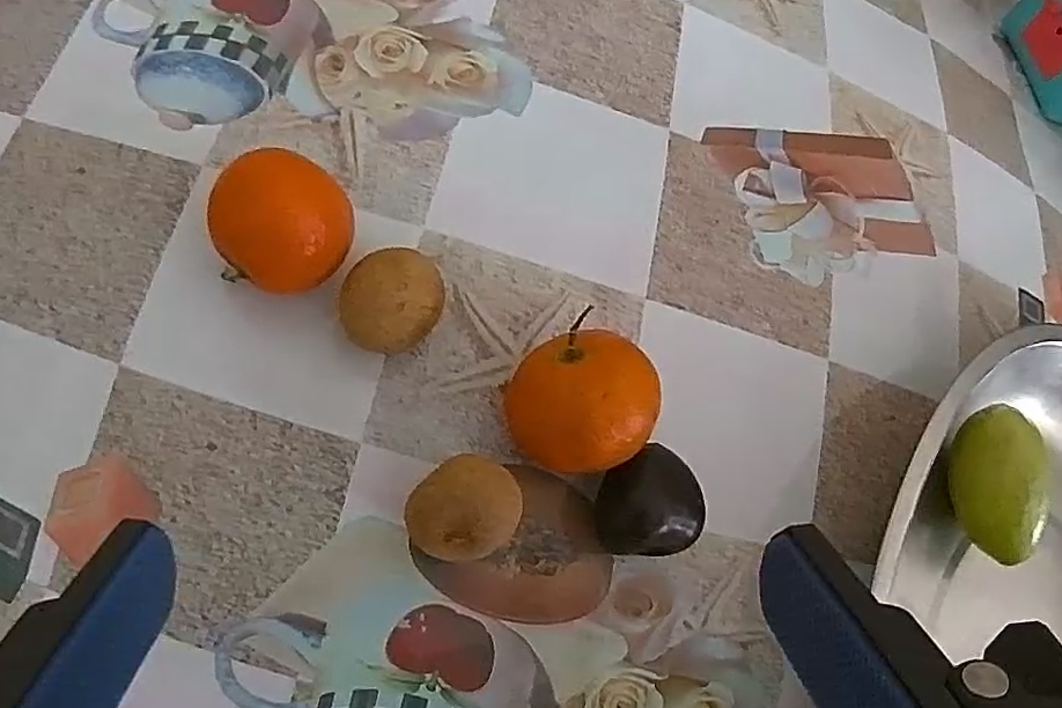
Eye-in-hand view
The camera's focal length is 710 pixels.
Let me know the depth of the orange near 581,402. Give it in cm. Depth: 15.3 centimeters.
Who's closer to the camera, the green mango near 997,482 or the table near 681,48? That's the green mango.
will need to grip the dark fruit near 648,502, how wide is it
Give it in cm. 2.8 centimeters, roughly.
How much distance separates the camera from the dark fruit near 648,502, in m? The camera is 0.157 meters from the dark fruit near 648,502.
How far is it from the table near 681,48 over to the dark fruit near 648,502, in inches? approx 6.3 inches
